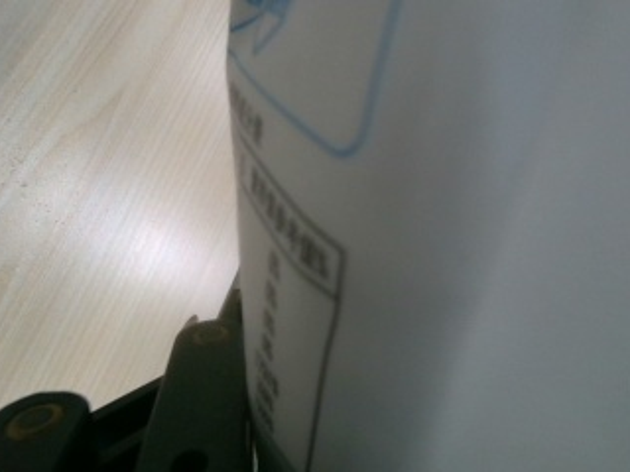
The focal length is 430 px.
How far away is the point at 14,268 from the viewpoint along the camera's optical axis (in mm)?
166

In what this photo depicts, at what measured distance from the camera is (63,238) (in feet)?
0.62

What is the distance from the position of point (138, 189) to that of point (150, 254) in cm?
5.4

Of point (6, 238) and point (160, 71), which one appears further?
point (160, 71)

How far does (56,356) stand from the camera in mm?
212

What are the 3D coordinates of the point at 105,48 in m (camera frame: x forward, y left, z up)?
(0.174, 0.084, 0.076)

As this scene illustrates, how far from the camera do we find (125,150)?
21.0cm

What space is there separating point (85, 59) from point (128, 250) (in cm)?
11.2

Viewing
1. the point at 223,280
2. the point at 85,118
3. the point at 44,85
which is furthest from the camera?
the point at 223,280

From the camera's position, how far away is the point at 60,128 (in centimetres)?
16.5

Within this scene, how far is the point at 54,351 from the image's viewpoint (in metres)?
0.21

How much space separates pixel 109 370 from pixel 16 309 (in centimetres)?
11.2

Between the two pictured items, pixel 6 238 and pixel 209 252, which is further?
pixel 209 252

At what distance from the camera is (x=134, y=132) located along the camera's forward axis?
8.39 inches

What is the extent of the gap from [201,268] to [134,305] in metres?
0.10

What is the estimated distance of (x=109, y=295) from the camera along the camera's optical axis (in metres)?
0.24

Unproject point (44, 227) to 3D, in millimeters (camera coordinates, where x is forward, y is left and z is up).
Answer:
(174, 109, 4)

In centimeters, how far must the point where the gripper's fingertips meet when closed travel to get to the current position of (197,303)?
31.6

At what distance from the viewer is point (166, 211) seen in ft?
0.90

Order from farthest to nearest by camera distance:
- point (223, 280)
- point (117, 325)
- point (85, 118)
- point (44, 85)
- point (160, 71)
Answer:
point (223, 280)
point (117, 325)
point (160, 71)
point (85, 118)
point (44, 85)

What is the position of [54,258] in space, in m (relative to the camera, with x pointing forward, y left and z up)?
(0.187, 0.112, -0.010)

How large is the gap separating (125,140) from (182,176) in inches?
2.80

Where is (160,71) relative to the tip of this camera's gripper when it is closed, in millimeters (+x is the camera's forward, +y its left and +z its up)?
(105, 89, 89)

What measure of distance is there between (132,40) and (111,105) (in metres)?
0.03

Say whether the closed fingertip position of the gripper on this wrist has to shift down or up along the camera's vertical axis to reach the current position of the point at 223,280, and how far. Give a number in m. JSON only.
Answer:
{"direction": "down", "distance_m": 0.040}

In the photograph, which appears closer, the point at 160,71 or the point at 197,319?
the point at 160,71
